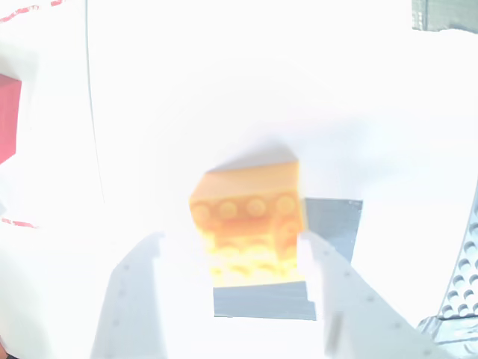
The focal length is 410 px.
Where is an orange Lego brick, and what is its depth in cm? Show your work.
Position in the image: (246, 209)
Opposite edges: (199, 230), (303, 220)
Apparent span = √((303 - 199)² + (230 - 220)²) = 104 px
Physical span ≈ 2.9 cm
Distance = focal length × physical span / apparent span = 410 × 2.9 / 104 = 11.4 cm
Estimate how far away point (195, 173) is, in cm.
13.6
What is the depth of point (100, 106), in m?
0.129
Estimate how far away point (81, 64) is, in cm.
12.4
